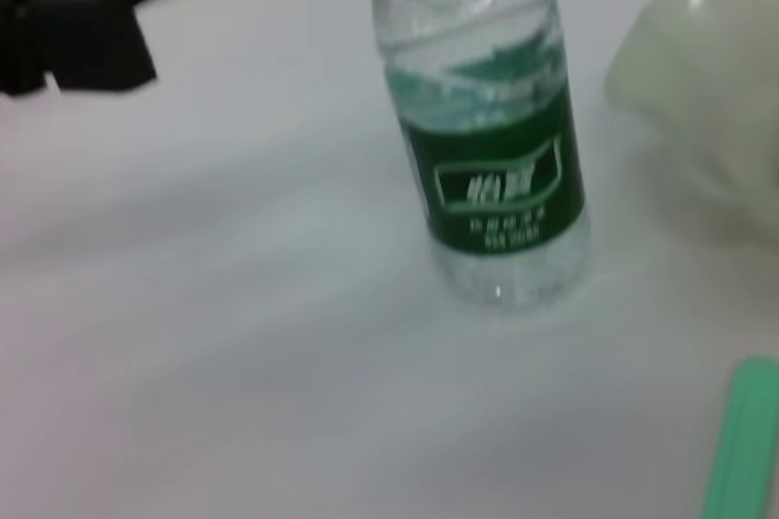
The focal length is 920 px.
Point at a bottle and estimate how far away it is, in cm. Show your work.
Position in the image: (492, 114)
Edges: (383, 74), (563, 48)
Size in the image = √((563 - 383)² + (74 - 48)²) = 182 px
True size ≈ 5.8 cm
Distance from the camera = focal length × true size / size in the image = 920 × 5.8 / 182 = 29.3 cm
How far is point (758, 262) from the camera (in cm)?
33.2
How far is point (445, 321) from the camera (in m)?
0.337
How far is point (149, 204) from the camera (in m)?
0.436
